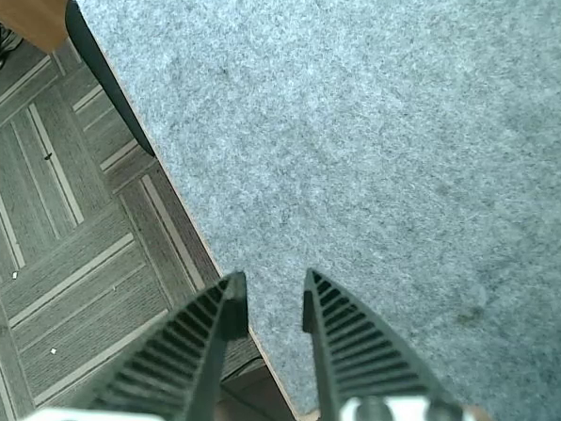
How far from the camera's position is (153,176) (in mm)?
1140

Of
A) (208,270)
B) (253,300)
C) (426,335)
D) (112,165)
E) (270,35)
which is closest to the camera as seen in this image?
(426,335)

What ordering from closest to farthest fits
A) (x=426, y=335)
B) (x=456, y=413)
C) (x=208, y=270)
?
(x=456, y=413)
(x=426, y=335)
(x=208, y=270)

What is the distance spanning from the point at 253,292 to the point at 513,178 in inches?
6.78

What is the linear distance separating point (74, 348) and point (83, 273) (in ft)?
0.643

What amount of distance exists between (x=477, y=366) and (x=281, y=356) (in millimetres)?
113

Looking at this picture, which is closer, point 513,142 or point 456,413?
point 456,413

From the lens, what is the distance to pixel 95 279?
3.707 feet

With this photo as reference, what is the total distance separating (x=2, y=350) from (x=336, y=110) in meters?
1.288

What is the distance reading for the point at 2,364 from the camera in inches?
45.75

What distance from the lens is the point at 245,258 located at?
0.953 ft

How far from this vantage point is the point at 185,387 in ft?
0.278

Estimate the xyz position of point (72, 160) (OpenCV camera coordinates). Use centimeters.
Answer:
(-60.7, -14.6, 123.4)

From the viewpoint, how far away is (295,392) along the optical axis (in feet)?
0.865

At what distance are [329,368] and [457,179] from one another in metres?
0.197

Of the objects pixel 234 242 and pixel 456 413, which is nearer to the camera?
pixel 456 413

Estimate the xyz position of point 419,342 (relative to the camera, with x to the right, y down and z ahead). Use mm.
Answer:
(80, 76, 247)

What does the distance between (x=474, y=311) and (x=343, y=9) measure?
0.709 ft

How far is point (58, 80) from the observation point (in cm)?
130.9

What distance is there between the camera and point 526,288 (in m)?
0.235

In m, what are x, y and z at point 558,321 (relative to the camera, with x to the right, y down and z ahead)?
(0.147, 0.059, 0.228)

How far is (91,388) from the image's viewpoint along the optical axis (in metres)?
0.082
